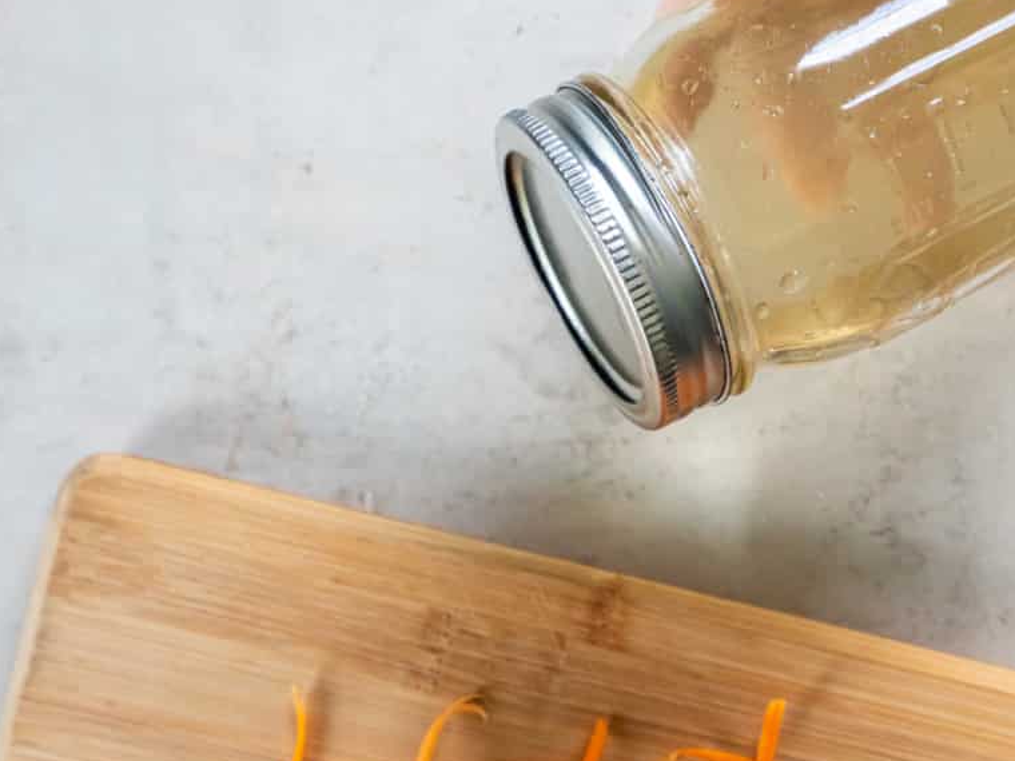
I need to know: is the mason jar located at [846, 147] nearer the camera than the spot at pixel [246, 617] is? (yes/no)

yes

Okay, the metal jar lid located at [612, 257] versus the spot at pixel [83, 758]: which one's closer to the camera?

The metal jar lid located at [612, 257] sits closer.

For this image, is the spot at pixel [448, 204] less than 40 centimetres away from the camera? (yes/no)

no

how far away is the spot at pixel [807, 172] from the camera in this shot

Approximately 48.5 centimetres.

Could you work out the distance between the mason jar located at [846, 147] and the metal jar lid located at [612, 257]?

About 5.4 centimetres apart.

